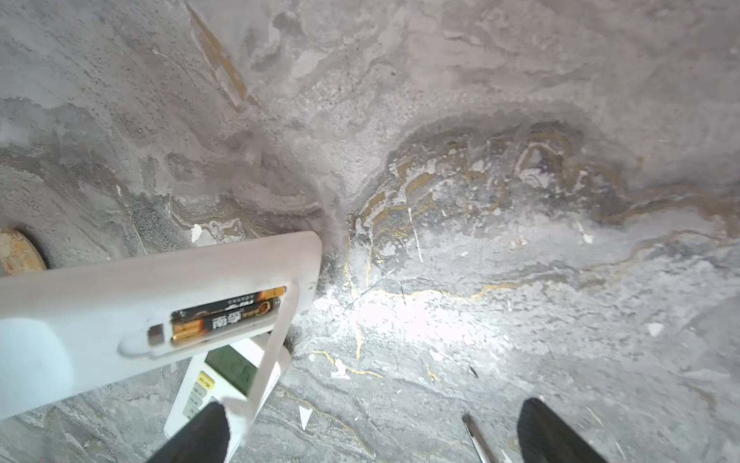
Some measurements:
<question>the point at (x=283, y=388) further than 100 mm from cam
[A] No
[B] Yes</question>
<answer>B</answer>
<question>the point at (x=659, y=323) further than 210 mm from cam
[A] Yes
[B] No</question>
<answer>B</answer>
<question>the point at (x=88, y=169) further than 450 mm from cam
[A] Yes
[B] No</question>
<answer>B</answer>
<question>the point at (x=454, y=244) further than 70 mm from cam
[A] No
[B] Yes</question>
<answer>B</answer>
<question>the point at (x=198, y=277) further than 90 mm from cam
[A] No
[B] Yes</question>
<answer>B</answer>
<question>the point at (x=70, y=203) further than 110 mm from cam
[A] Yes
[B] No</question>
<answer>A</answer>
